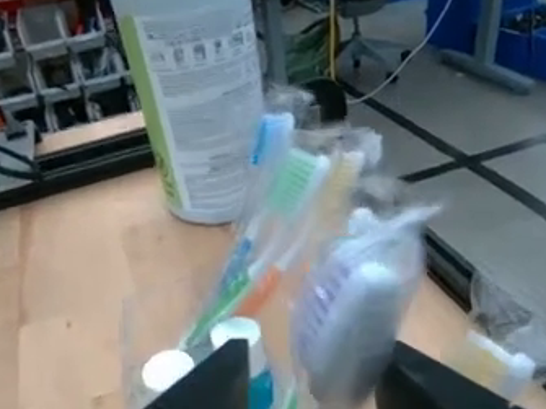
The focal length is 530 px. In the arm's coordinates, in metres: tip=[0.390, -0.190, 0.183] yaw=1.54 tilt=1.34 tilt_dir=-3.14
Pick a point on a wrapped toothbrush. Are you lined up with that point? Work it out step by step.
Wrapped toothbrush: at (347, 313)
Going straight down, the gripper lands at: (310, 357)
Offset right in the picture: about 0.007 m
Offset up in the picture: about -0.008 m (measured in the arm's xy plane; from this camera angle, the point appears above the landing spot)
Picture right, in the arm's axes = (cos(yaw), sin(yaw)) = (cos(1.54), sin(1.54)) = (0.031, 1.000)
Picture up, in the arm's axes = (-sin(yaw), cos(yaw)) = (-1.000, 0.031)
Move = offset right * picture right + offset up * picture up = 0.007 * (0.031, 1.000) + (-0.008) * (-1.000, 0.031) = (0.008, 0.007) m
Goal = tip + move = (0.390, -0.190) + (0.008, 0.007) = (0.398, -0.183) m
Length of the move = sqrt(0.008^2 + 0.007^2) = 0.011 m
Lined up (within 0.02 m)? 0.011 < 0.02, so yes
